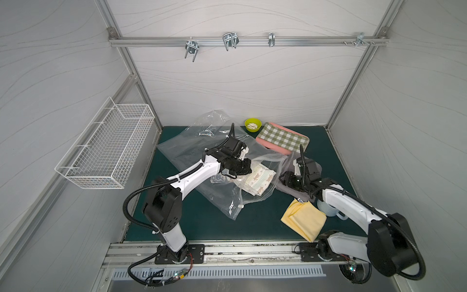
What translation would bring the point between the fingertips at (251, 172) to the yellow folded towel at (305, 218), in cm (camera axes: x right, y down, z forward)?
25.7, 21.7, -0.9
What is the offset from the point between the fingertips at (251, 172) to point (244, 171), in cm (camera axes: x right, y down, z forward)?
-3.8, -2.0, -9.7
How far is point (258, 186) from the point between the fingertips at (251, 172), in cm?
11.0
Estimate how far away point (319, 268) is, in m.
0.73
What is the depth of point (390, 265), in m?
0.41
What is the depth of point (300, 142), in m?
1.15
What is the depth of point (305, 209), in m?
0.87
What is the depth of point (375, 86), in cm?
88.1
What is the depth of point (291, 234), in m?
0.81
